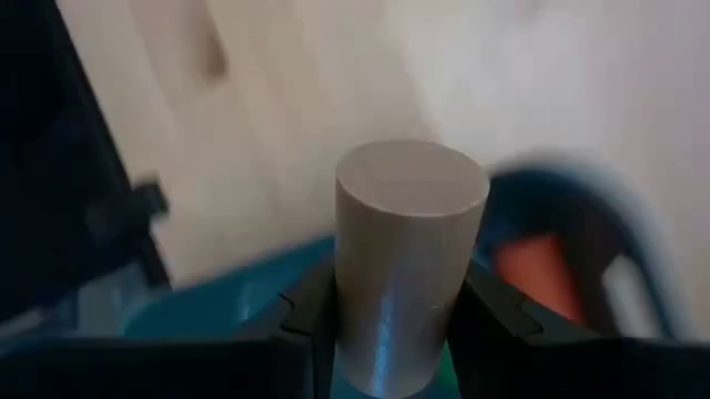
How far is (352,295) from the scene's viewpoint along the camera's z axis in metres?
0.076

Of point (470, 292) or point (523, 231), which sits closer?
point (470, 292)

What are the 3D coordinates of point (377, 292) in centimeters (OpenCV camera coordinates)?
(0.4, 1.8, 7.2)

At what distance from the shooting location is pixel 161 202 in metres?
0.235

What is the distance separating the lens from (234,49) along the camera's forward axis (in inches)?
8.57

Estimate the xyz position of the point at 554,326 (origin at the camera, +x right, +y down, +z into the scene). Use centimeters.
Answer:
(3.4, 2.1, 6.2)

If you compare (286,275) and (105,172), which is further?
(105,172)

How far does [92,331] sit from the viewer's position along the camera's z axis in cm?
25.1

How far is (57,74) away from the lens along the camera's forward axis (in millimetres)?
241

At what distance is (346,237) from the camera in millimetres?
72

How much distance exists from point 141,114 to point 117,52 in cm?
4.3

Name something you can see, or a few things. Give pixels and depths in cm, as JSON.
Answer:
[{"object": "tan cylinder", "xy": [405, 261], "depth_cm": 6.7}]

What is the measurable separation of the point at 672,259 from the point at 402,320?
0.189m

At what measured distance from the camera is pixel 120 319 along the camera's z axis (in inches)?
9.71

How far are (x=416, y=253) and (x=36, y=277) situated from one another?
1.023ft

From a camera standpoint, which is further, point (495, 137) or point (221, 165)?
point (221, 165)

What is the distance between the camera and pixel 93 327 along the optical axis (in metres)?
0.251

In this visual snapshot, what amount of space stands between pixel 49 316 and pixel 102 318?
45 millimetres
